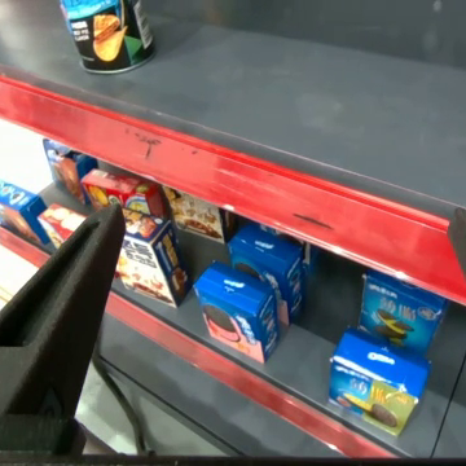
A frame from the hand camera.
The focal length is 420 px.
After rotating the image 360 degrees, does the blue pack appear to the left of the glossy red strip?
No.

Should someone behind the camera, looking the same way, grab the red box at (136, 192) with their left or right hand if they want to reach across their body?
Right.

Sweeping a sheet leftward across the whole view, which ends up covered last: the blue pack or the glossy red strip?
The glossy red strip.

